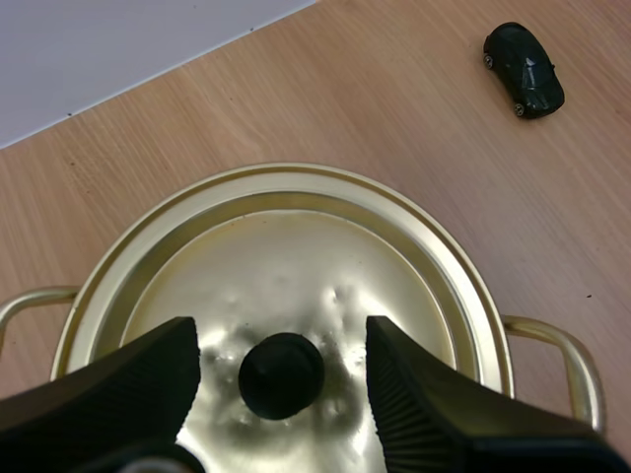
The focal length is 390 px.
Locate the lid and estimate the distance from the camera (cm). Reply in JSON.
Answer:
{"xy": [296, 245], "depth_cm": 16.1}

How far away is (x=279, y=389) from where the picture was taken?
0.115 meters

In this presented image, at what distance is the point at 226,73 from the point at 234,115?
0.114 ft

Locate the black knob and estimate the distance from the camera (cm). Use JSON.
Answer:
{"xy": [281, 373], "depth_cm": 11.5}

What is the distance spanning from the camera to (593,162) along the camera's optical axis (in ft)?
0.804

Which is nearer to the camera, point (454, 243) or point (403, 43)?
point (454, 243)

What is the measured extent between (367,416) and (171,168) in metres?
0.191

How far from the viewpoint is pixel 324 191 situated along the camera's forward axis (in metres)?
0.163

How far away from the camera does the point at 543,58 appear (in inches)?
9.59

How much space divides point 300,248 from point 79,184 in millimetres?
173

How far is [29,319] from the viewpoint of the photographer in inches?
8.69

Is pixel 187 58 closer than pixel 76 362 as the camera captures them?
No

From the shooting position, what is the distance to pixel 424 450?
2.63 inches

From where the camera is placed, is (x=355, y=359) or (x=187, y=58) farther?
(x=187, y=58)

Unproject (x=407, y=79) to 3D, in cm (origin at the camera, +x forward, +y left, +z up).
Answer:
(26.4, -5.9, 10.8)

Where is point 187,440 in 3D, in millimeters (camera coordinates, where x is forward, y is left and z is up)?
(137, 49, -74)

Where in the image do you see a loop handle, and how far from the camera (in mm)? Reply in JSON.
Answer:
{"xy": [567, 355], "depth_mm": 128}

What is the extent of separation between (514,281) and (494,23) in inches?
7.46

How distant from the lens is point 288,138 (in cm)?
25.2

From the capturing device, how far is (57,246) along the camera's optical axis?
9.16 inches
